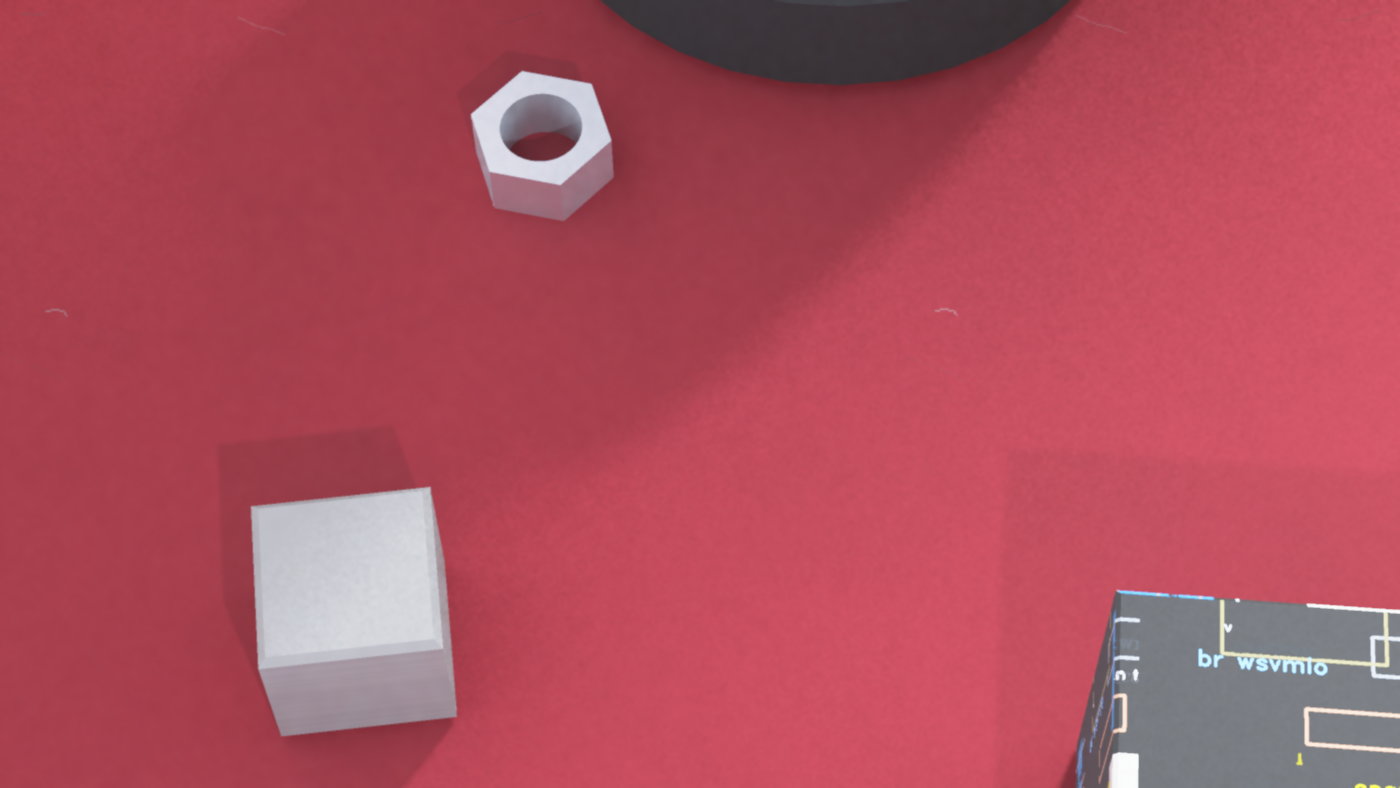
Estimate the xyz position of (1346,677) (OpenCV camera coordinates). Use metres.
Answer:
(0.105, 0.046, 0.477)

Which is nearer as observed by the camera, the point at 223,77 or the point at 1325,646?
the point at 1325,646

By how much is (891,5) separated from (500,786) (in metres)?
0.176

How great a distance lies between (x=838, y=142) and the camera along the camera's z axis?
612 mm

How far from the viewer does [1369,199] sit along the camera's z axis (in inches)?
23.74

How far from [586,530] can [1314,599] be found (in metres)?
0.140

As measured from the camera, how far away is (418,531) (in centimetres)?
53.0

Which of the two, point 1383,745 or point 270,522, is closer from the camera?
point 1383,745

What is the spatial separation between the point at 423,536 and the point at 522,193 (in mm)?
96

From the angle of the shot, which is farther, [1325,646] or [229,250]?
[229,250]

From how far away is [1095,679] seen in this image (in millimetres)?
512

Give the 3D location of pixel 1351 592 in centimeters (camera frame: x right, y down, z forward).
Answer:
(12.4, 3.8, 55.8)

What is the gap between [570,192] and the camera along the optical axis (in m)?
0.596

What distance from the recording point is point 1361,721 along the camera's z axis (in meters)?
0.473

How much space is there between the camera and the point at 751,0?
1.948 ft

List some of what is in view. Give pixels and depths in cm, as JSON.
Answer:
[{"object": "cube", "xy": [352, 611], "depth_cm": 52.2}]

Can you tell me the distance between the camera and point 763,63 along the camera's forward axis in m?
0.611

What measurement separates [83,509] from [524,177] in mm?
110
